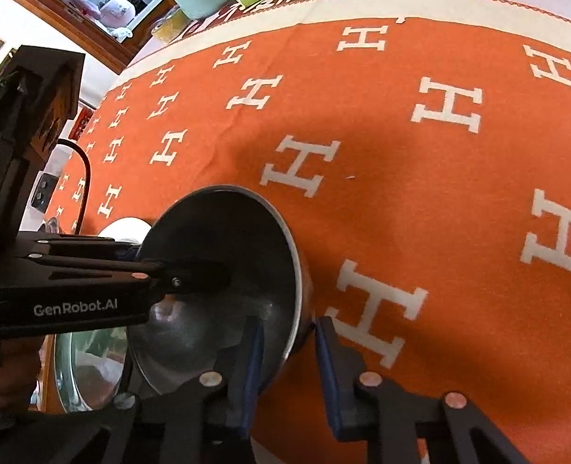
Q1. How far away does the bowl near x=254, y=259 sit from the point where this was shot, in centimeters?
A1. 15.5 centimeters

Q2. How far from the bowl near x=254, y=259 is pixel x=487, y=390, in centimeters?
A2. 14.1 centimeters

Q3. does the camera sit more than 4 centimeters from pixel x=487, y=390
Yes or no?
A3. yes

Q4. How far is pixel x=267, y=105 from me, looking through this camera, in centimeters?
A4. 23.0 centimeters

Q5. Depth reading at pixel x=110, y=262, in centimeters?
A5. 11.2 centimeters

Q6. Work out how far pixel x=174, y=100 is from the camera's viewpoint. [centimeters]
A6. 32.7 centimeters

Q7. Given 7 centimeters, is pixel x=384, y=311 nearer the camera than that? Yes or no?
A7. no

